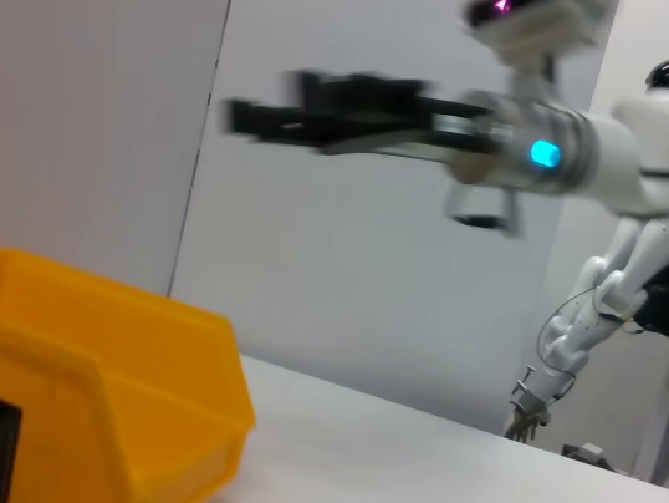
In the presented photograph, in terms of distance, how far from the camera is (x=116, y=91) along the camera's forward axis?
68.1cm

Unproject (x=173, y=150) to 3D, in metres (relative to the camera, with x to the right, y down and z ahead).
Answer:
(-0.174, -0.110, 0.819)

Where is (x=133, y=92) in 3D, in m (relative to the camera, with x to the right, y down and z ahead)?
(-0.188, -0.149, 0.710)

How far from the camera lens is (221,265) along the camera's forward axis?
0.882m

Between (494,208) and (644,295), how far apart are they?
121.2cm

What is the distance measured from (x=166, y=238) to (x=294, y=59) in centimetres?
24.8

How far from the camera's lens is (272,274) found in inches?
34.22

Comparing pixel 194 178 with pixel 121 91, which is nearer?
pixel 121 91

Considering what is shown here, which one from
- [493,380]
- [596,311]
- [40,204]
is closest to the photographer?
[40,204]

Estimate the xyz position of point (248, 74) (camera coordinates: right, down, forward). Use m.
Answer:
(-0.098, -0.201, 0.859)

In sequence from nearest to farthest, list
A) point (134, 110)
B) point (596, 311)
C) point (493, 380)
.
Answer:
point (134, 110) → point (493, 380) → point (596, 311)

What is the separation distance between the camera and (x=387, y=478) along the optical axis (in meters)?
0.611

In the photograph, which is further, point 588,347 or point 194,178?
point 588,347

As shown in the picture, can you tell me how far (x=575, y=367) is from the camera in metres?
1.939

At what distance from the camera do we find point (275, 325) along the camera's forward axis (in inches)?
34.31

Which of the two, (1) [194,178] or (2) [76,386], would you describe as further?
(1) [194,178]

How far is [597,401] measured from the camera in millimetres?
2583

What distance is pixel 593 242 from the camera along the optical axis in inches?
98.08

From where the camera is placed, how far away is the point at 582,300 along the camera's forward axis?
1982 mm

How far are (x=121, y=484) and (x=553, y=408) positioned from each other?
2.443 m

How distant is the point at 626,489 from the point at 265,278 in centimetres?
42.8

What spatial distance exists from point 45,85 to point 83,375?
297 mm

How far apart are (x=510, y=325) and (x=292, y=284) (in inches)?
9.64
